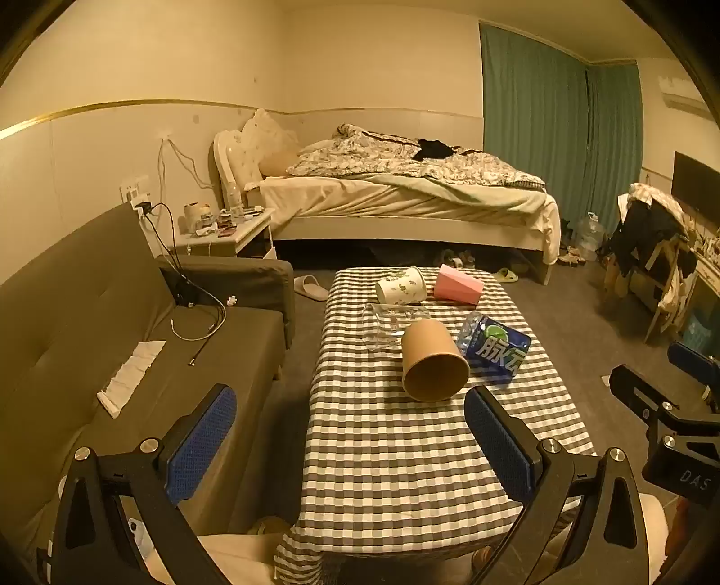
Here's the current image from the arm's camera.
> What's the range from the camera to the nightstand @ column 241, row 238, in meters?
1.089
> The white patterned cup @ column 402, row 286 is how far from the camera, in meters?
0.498
> Which has the larger distance to the camera, the blue labelled bottle @ column 493, row 349 or the grey sofa @ column 113, row 338?
grey sofa
> Depth of point column 336, row 285 from the viewer, in meters?
0.604
> distance camera the bed @ column 405, row 198
I need it in meters.
1.418
> what depth is the pink cup @ column 458, row 284 at
I need it in meters.
0.514
> From the camera, how far is the checkered table @ column 405, row 450, in meters?
0.292
